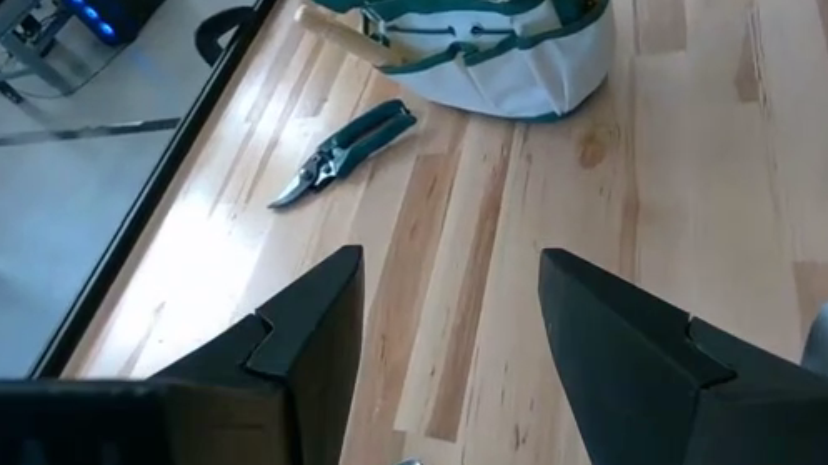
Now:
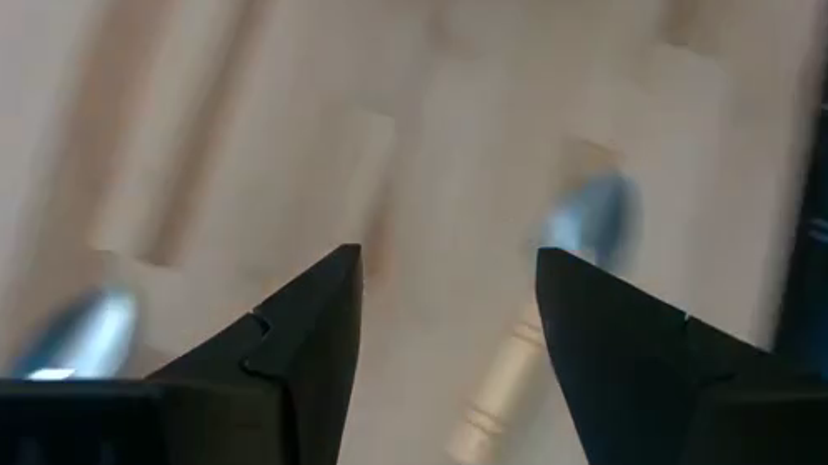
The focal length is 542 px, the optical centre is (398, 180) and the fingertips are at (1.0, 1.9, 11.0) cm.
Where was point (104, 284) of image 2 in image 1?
[406, 458]
